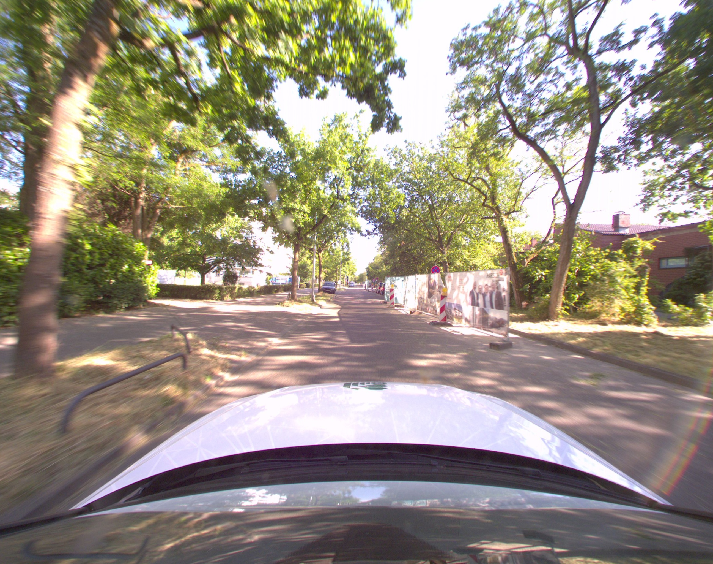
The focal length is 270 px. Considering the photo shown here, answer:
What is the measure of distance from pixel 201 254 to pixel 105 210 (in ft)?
40.2

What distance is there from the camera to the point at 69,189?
3.24m

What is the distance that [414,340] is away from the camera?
23.2 ft

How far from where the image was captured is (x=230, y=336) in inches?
280

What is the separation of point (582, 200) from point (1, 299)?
16.5m

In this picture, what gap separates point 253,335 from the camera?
24.5ft

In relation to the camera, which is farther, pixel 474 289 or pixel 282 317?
pixel 282 317

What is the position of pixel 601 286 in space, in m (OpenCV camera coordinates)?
(9.44, 0.25, 10.50)

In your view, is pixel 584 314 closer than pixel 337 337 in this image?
No

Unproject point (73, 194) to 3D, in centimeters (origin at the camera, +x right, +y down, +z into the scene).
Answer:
(-353, -104, 327)

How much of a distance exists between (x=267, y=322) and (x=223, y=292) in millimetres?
9592

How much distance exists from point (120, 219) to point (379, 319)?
1241cm

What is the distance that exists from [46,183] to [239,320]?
7.07m

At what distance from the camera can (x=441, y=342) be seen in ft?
22.6

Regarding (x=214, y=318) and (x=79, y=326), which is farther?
(x=214, y=318)

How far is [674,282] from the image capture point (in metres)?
17.8

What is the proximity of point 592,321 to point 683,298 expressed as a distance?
46.2 feet

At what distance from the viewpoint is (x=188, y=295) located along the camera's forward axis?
54.8 ft

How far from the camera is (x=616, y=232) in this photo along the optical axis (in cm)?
2364

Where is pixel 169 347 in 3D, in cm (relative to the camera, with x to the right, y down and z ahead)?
(-368, 126, 511)

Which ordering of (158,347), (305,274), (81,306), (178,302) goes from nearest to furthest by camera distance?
(158,347) → (81,306) → (178,302) → (305,274)

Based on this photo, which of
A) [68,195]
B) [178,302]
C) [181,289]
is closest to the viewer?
[68,195]

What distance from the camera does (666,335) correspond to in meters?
7.85
